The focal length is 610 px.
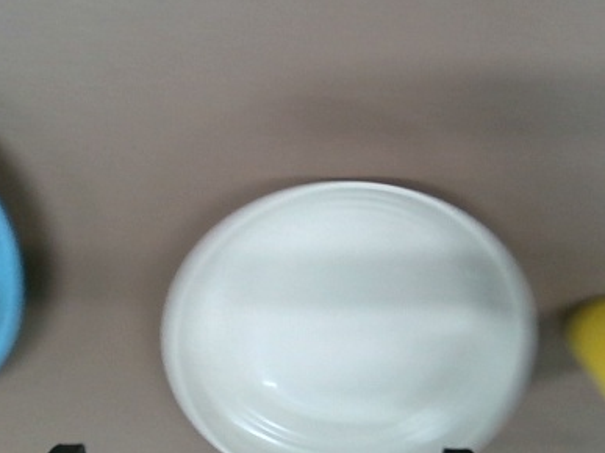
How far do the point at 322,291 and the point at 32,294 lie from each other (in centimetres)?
16.4

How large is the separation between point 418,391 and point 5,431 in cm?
25.6

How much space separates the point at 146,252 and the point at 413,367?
6.51 inches

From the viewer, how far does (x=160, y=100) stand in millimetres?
302

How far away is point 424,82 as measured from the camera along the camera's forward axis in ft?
0.97

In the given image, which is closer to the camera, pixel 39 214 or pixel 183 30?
pixel 183 30

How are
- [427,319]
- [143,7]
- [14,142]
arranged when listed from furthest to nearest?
[427,319] > [14,142] > [143,7]

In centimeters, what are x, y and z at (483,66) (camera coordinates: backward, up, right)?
(-29.4, 7.8, 8.8)

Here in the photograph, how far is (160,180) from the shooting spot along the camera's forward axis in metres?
0.32

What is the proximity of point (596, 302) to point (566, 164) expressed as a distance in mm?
85

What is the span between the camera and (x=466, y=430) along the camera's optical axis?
0.35 m

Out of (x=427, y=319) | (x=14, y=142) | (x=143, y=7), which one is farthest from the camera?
(x=427, y=319)

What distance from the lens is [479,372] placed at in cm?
34.7

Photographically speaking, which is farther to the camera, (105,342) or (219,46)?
(105,342)

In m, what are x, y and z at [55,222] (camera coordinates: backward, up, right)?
(-0.325, 0.002, -0.132)

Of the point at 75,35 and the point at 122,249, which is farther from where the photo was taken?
the point at 122,249

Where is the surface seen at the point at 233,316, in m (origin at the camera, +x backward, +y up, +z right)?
(-0.328, -0.049, -0.037)

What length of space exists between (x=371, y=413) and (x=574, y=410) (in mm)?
126

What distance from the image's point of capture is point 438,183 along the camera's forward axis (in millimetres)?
315

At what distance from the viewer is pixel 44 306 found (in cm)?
34.3

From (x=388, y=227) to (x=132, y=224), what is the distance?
13.6cm

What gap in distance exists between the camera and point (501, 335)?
33.6cm

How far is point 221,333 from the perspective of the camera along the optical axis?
1.081 feet
